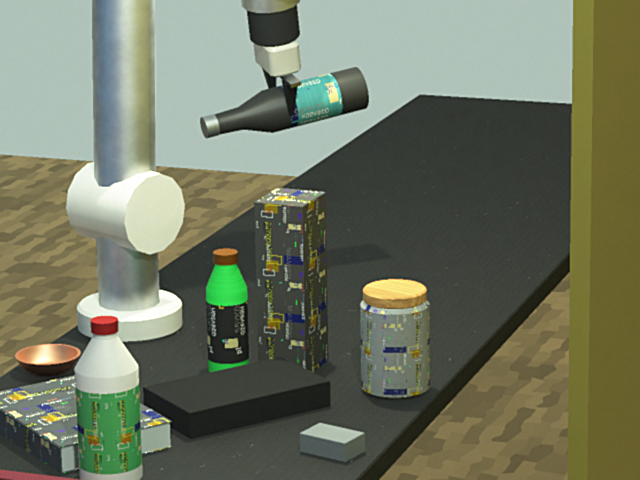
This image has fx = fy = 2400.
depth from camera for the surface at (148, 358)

9.9 ft

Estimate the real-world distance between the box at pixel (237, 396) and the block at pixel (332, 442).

0.5 ft

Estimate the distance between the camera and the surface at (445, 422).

17.9 ft

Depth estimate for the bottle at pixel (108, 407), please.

8.5 ft

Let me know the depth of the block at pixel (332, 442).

8.7 ft

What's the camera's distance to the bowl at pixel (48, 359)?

9.9 ft

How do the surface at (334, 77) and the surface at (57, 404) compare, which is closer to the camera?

The surface at (57, 404)

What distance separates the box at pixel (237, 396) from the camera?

9.1 ft

